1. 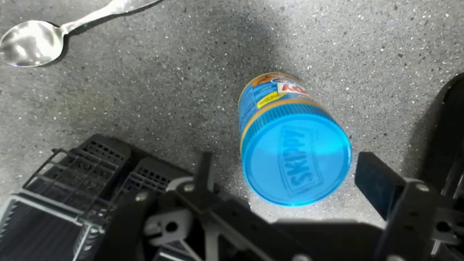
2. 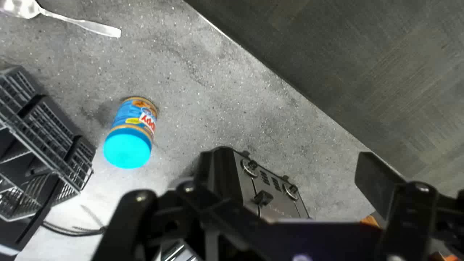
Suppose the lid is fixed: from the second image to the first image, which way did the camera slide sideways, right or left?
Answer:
left
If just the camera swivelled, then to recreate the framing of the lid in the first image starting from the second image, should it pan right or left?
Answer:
left
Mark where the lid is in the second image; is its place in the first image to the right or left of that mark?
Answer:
right
